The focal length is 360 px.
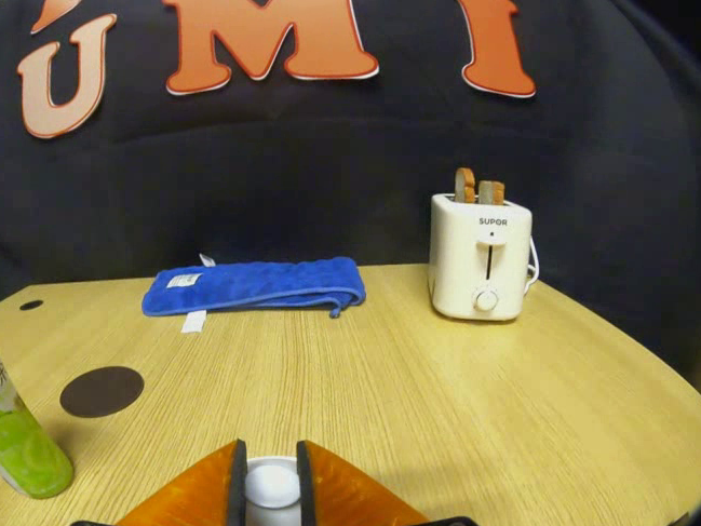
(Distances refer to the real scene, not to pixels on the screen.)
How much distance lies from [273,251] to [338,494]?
58.3cm

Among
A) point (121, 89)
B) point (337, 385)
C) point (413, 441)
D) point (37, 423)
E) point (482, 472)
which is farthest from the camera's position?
point (121, 89)

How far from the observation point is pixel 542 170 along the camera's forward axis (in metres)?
0.614

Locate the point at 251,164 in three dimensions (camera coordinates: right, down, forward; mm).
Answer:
(-166, -200, 571)

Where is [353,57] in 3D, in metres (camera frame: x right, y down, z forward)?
(0.032, -0.400, 0.501)

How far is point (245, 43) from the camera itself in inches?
18.35

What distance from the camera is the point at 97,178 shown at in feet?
1.731

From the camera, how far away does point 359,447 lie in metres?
0.222

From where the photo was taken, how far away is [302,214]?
621mm

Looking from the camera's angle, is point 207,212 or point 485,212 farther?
point 207,212

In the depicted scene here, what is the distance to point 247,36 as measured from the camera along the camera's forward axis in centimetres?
45.9

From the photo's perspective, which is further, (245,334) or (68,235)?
(68,235)

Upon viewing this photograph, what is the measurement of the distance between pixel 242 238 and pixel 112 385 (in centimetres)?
41.3

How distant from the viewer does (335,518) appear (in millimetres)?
78

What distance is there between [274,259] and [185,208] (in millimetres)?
206

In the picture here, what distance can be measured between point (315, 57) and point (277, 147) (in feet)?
0.661

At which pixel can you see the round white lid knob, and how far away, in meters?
[272, 487], 0.104 meters

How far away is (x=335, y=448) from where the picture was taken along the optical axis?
0.721 ft
